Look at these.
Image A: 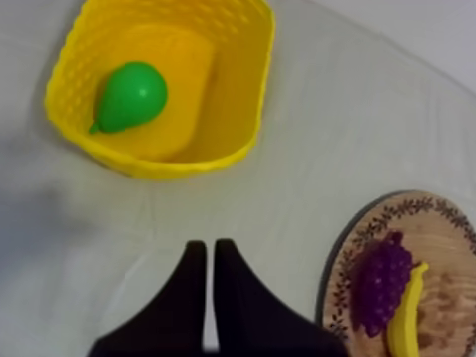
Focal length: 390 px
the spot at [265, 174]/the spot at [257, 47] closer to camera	The spot at [257, 47]
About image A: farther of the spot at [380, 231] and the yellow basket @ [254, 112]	The spot at [380, 231]
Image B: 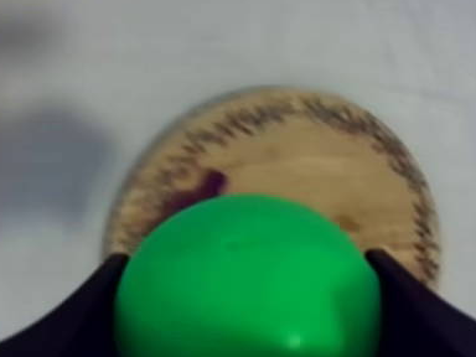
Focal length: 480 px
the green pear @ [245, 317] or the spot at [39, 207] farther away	The spot at [39, 207]
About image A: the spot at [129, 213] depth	41.6cm
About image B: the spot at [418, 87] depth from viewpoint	47.4cm
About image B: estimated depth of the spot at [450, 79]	49.0cm
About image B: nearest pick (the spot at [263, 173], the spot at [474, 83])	The spot at [263, 173]
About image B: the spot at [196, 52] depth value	40.8cm
